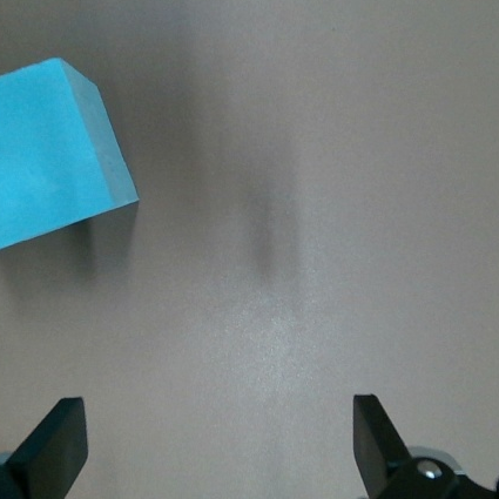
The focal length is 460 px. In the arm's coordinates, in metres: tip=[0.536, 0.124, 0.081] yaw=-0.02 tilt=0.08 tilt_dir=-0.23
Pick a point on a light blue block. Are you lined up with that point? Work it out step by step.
Light blue block: pixel (21, 142)
Spot straight below the gripper: (216, 326)
Gap right in the image: about -0.073 m
Gap up in the image: about 0.096 m
Image right, in the arm's axes = (cos(yaw), sin(yaw)) = (cos(-0.02), sin(-0.02)) = (1.000, -0.020)
Image up, in the arm's axes = (-sin(yaw), cos(yaw)) = (0.020, 1.000)
Move = gap right * image right + gap up * image up = -0.073 * (1.000, -0.020) + 0.096 * (0.020, 1.000) = (-0.071, 0.097) m
Target = tip + move = (0.536, 0.124) + (-0.071, 0.097) = (0.465, 0.221) m
Length of the move = sqrt((-0.071)^2 + 0.097^2) = 0.120 m
Lined up (within 0.02 m)? 0.120 >= 0.02, so no
